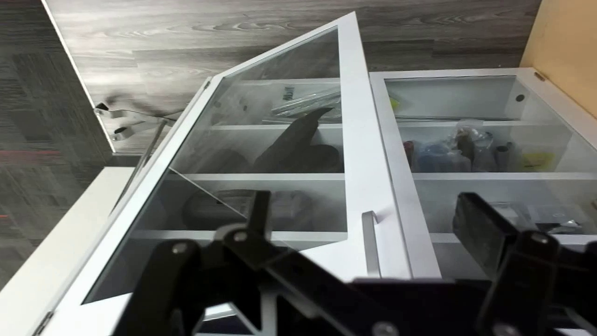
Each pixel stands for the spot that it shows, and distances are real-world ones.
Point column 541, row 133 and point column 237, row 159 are 92.4 centimetres apart.
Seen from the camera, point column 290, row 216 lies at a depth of 85.3 centimetres.
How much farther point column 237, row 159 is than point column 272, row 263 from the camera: 94.8 centimetres.
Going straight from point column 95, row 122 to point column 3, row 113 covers 45.1 centimetres.
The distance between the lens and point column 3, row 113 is 165.1 centimetres.
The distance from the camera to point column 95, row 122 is 164.0 centimetres.
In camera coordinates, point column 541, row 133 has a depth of 103.6 centimetres.
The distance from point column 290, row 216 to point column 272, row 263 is 76.6 centimetres.
